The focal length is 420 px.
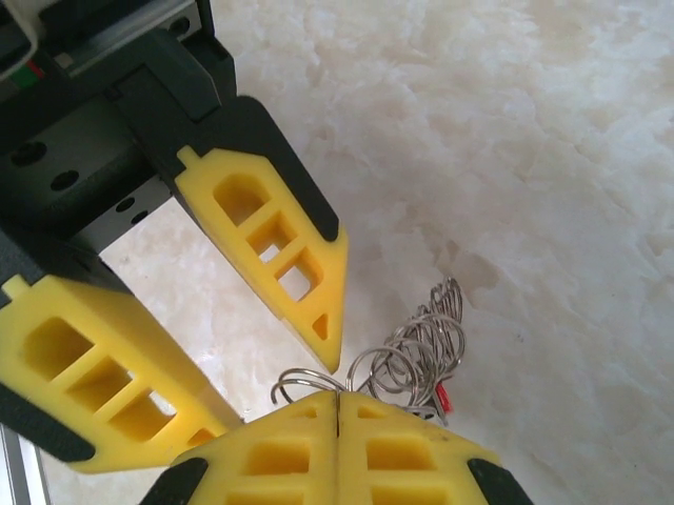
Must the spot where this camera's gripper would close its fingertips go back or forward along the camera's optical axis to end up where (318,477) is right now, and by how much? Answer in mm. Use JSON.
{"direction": "back", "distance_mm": 34}

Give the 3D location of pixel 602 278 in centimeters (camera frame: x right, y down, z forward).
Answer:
(15.4, 1.2, 23.9)

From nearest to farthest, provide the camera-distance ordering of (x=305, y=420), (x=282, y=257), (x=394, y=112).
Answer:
(x=305, y=420), (x=282, y=257), (x=394, y=112)

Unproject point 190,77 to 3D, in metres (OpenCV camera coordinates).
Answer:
(-0.031, -0.038, 0.088)

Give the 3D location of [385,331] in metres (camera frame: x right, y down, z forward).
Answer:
(0.029, 0.044, 0.246)

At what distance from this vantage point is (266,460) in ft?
0.23

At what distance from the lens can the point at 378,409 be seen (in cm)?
8.0

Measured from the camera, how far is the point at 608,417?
21.0 centimetres

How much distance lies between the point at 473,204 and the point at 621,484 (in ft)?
0.55

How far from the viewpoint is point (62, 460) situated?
3.35 inches

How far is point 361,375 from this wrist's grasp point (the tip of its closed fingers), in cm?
14.9

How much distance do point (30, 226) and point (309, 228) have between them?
67mm

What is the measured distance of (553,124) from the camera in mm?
287

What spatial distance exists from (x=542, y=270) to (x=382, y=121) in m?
0.16

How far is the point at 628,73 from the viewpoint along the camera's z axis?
0.29m

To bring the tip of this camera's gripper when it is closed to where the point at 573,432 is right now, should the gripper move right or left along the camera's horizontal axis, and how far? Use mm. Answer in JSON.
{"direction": "right", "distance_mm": 120}

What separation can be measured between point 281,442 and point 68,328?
0.05 m

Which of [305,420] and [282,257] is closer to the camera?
[305,420]

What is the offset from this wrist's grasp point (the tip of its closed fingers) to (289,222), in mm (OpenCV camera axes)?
(-12, -44, 7)

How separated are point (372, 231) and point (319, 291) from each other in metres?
0.17

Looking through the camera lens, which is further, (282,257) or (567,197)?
(567,197)

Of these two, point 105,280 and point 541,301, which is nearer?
point 105,280

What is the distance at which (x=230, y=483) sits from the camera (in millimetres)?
58

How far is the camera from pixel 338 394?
3.48 inches

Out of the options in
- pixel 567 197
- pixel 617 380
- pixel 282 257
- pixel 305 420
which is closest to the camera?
pixel 305 420

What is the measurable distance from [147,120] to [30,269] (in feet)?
0.12

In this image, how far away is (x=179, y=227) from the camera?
0.30 meters
